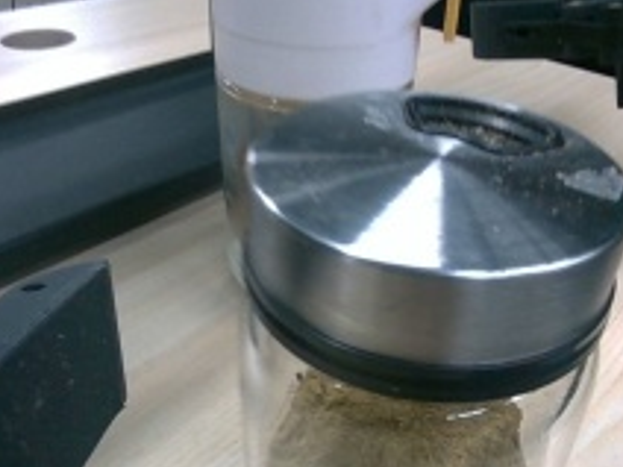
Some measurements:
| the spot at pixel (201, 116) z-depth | 30.7 centimetres |
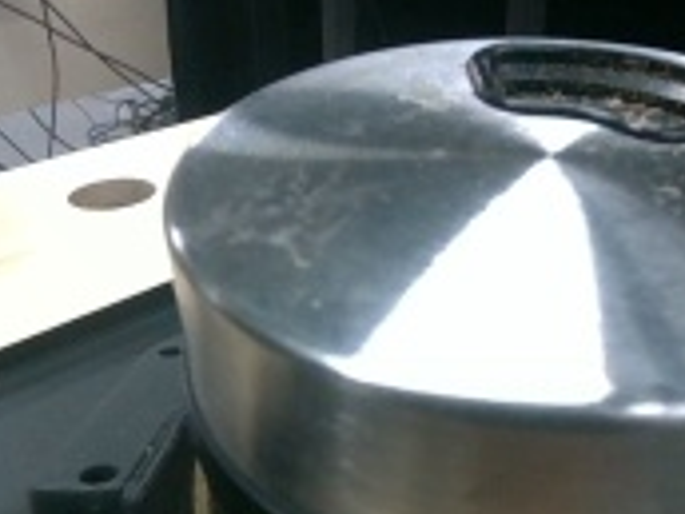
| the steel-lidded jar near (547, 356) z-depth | 5.3 centimetres |
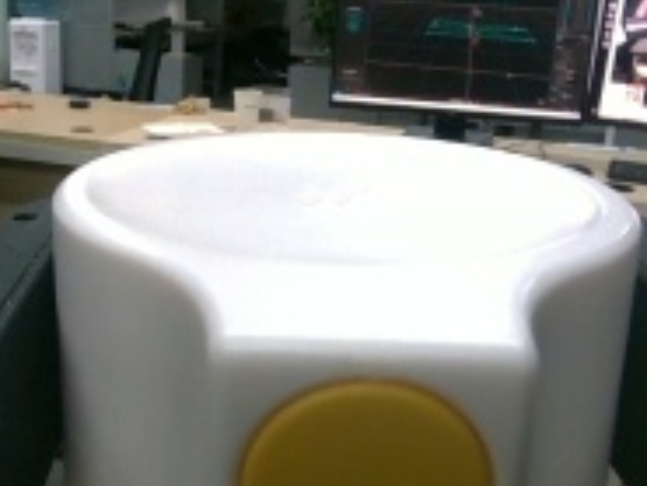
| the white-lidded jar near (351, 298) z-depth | 6.2 centimetres |
